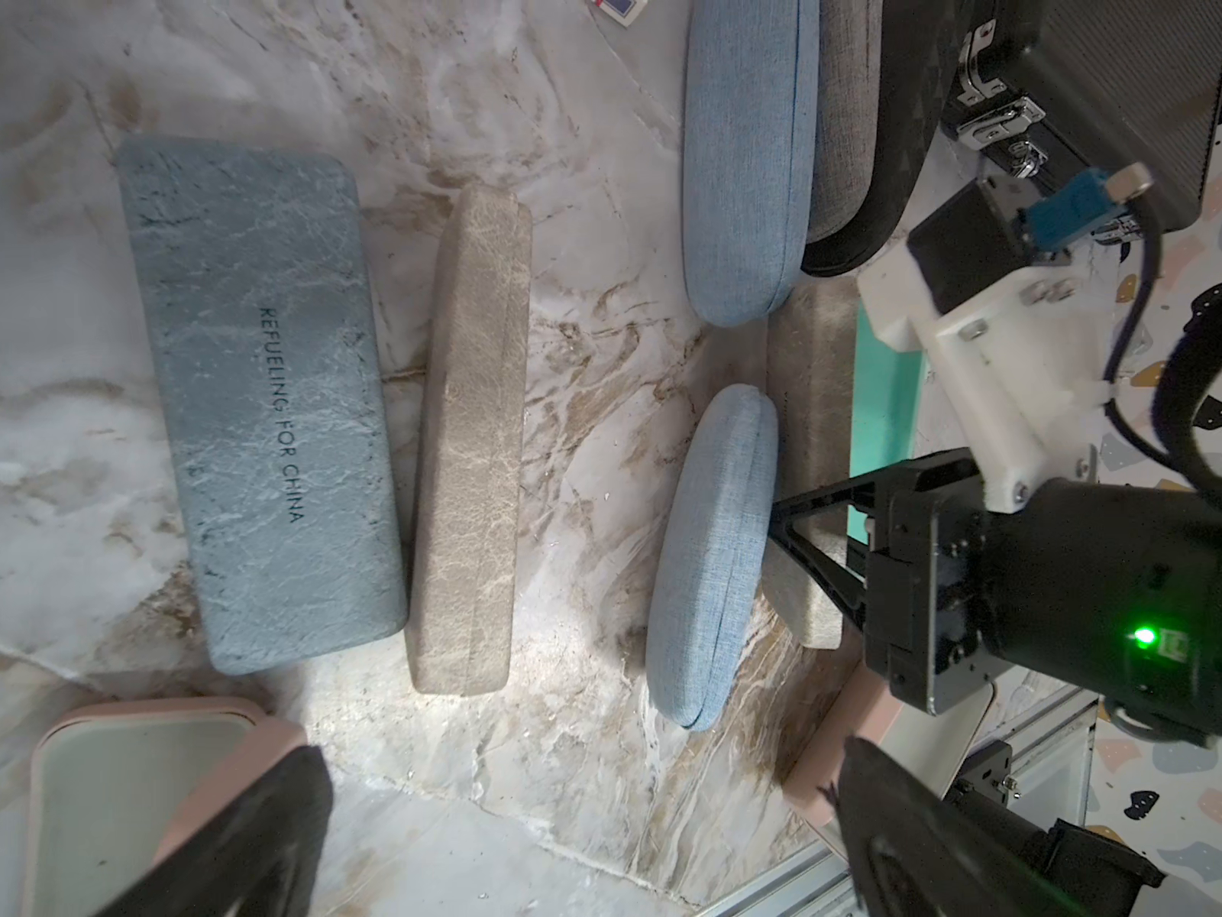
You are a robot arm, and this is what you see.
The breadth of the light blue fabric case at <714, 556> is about 4.6 cm.
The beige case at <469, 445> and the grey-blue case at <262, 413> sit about 6.9 cm from each other.
